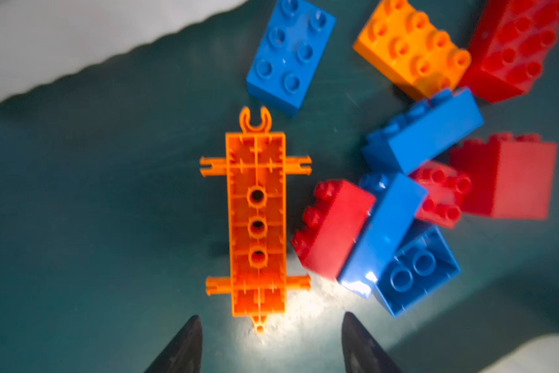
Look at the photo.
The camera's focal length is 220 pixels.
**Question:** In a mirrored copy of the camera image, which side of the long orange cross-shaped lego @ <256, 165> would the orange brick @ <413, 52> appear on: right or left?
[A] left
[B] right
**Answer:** A

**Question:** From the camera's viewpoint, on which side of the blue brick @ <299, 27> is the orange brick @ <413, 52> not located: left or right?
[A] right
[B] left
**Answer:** B

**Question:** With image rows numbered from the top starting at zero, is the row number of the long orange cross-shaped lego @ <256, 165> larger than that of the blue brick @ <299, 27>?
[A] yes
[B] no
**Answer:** A

